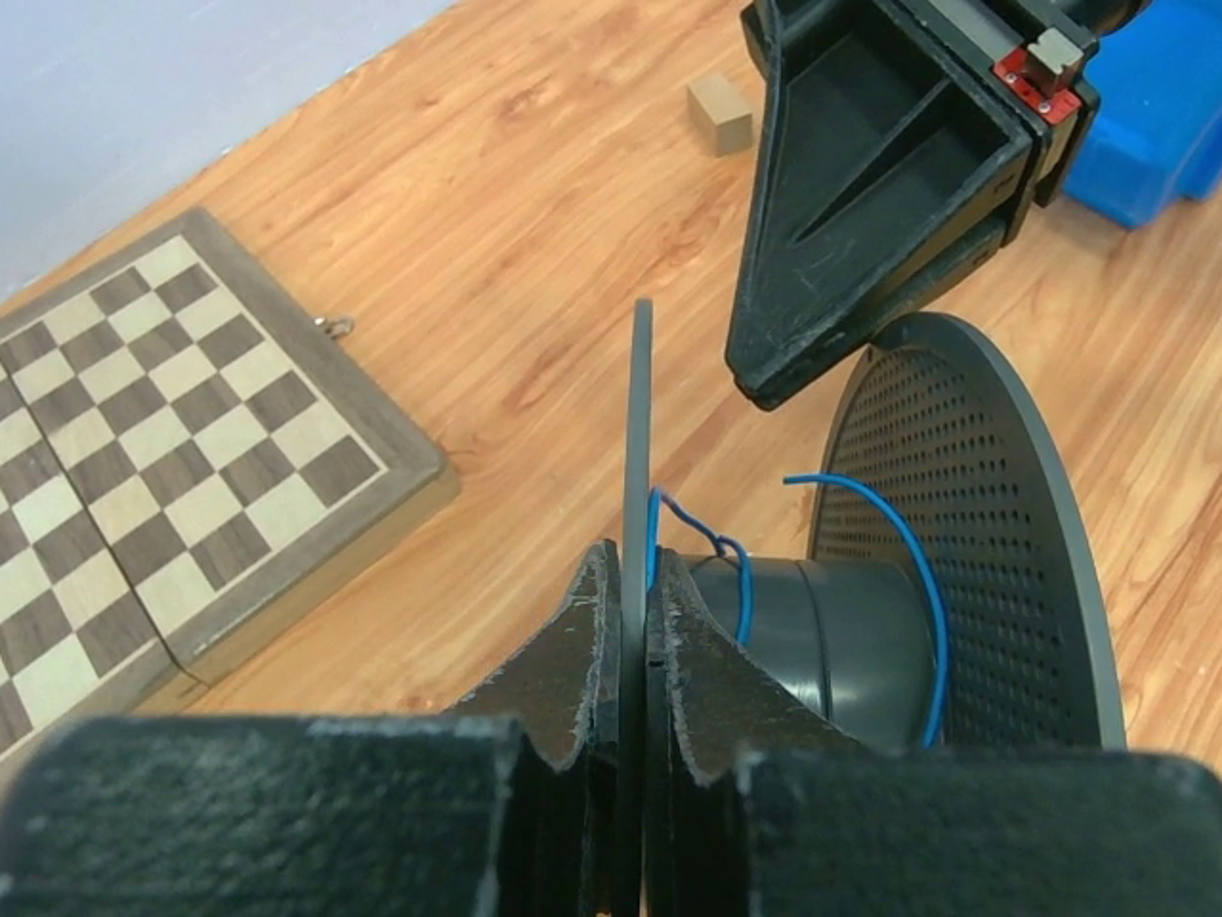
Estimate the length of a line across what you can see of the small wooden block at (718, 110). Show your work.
True span ≈ 5.3 cm
Edges: (697, 81), (745, 147)
Span in pixels = √((745 − 697)² + (147 − 81)²) = 82 px
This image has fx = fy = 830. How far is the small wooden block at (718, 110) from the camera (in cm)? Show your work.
Distance from the camera = focal length × true span / span in pixels = 830 × 5.3 / 82 = 53.6 cm
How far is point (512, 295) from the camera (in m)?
0.477
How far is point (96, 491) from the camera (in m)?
0.403
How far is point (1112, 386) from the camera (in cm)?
39.4
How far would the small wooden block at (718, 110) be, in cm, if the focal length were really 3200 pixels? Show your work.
Distance from the camera = focal length × true span / span in pixels = 3200 × 5.3 / 82 = 206.8 cm
